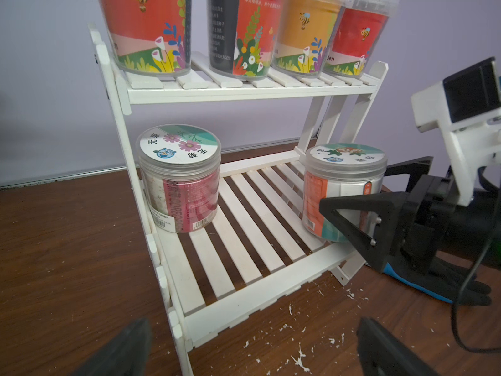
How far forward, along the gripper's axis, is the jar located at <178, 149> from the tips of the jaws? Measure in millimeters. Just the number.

142

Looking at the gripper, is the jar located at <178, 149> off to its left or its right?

left

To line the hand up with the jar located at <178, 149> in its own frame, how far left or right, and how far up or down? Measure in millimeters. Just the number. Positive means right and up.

(-66, 40)

